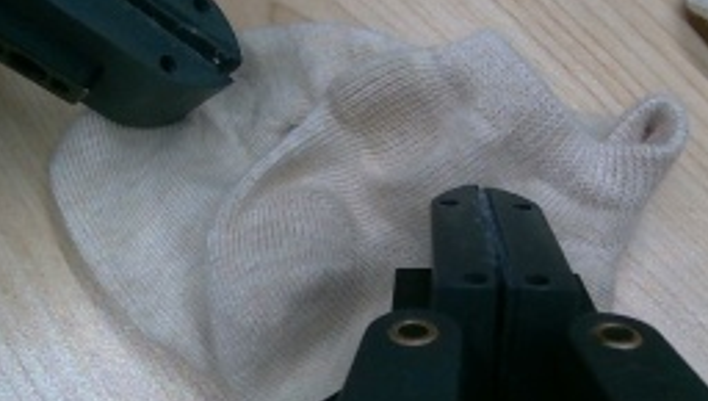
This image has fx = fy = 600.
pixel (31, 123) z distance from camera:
13.2 centimeters.
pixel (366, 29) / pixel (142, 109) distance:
5.1 centimeters.
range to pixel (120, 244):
11.5 centimeters.
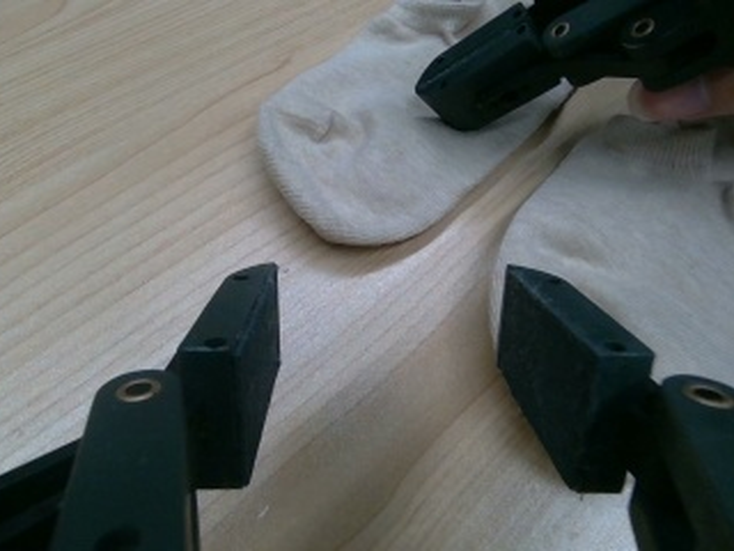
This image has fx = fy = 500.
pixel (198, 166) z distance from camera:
16.6 centimeters.
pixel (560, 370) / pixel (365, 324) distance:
6.9 centimeters.
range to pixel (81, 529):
4.5 centimeters.
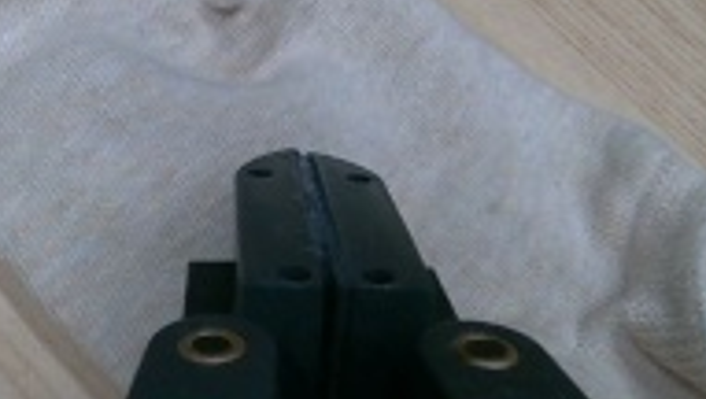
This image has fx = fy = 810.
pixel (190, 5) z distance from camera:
12.8 centimeters.
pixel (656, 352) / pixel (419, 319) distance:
6.0 centimeters.
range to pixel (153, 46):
12.3 centimeters.
